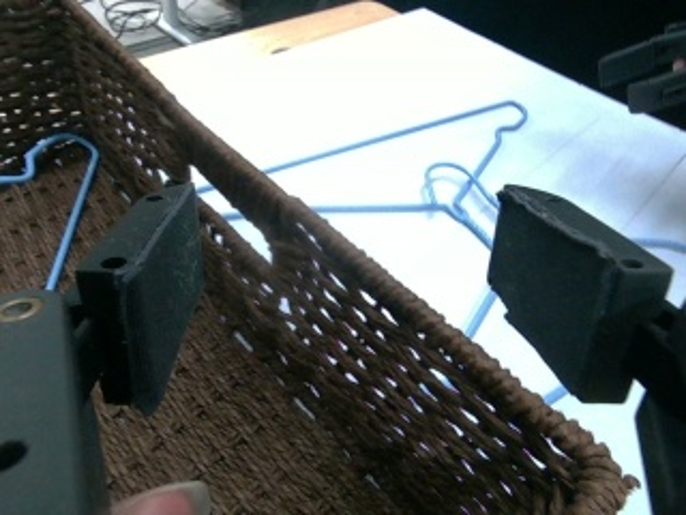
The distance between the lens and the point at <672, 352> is 74 mm.
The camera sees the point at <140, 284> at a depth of 76 mm.
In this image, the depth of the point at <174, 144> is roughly 244 mm.
